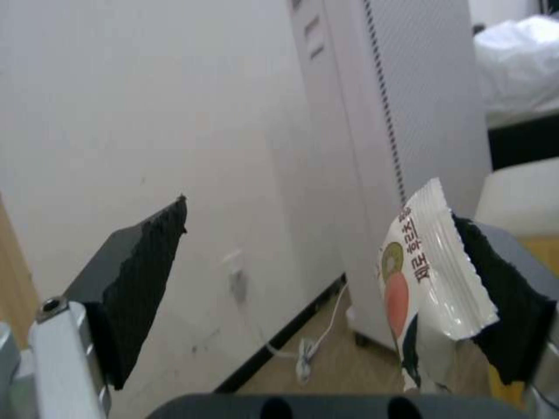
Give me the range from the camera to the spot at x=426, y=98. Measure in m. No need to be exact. That's 0.79m.
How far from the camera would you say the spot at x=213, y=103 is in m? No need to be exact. 1.09m from the camera.
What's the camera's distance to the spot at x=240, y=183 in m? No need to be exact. The spot at x=240, y=183 sits about 1.15m away.
